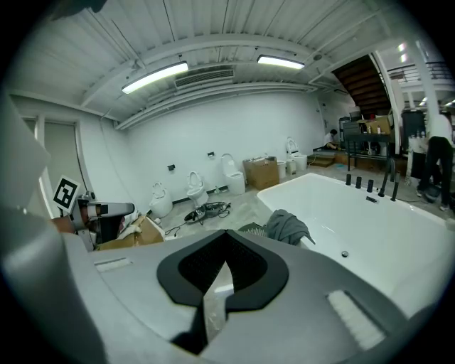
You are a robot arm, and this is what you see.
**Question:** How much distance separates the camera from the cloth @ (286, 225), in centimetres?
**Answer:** Around 50 cm.

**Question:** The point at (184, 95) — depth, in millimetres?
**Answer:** Somewhere near 1978 mm.

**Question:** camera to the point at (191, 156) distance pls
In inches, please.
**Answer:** Maybe 107 in.

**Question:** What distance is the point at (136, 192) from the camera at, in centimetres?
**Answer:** 252 cm.

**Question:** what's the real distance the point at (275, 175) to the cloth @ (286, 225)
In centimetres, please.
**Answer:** I'd say 199 cm.

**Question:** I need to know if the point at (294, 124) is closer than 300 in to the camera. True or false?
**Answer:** true

